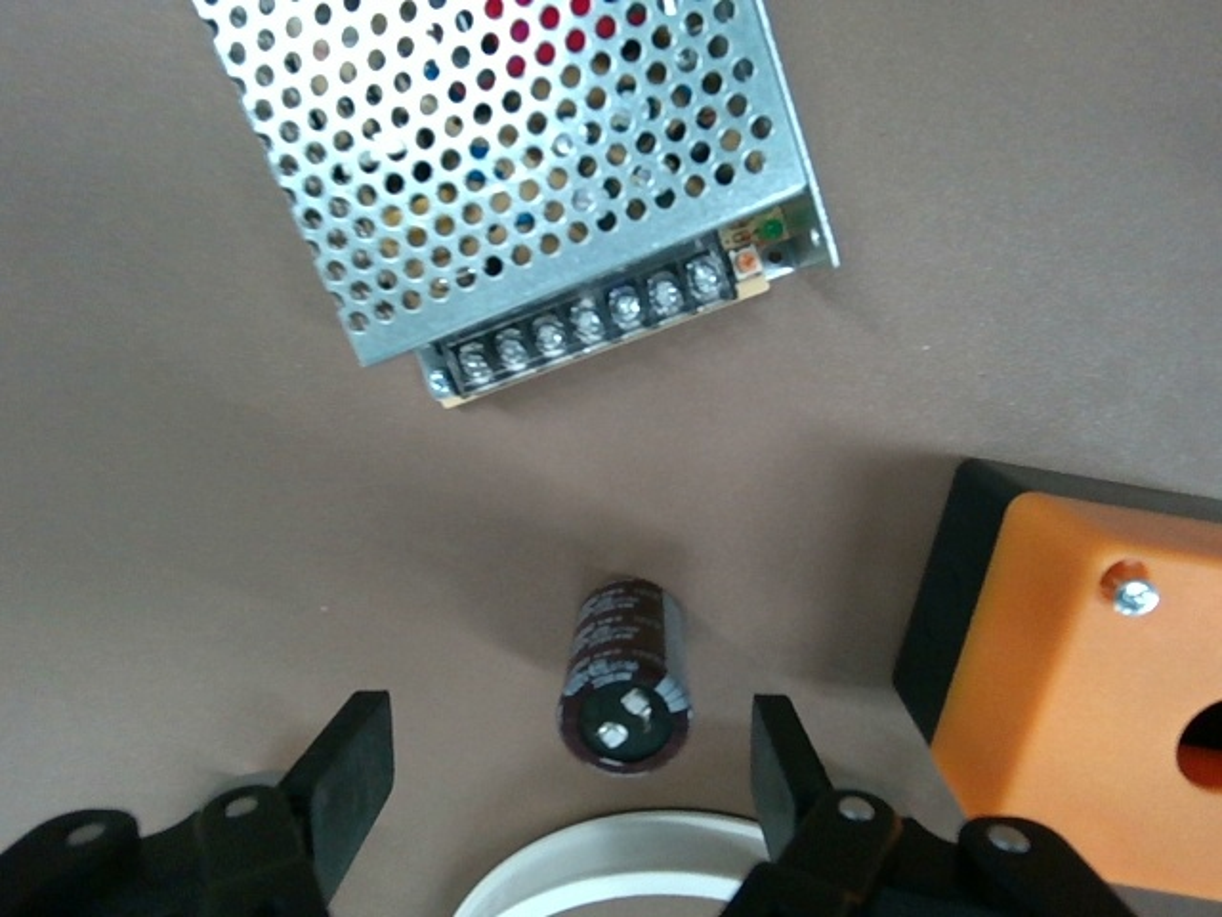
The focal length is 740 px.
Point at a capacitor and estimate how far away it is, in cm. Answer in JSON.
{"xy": [623, 681], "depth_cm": 16.0}
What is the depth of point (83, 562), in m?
0.209
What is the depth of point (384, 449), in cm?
19.6
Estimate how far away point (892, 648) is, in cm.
20.5
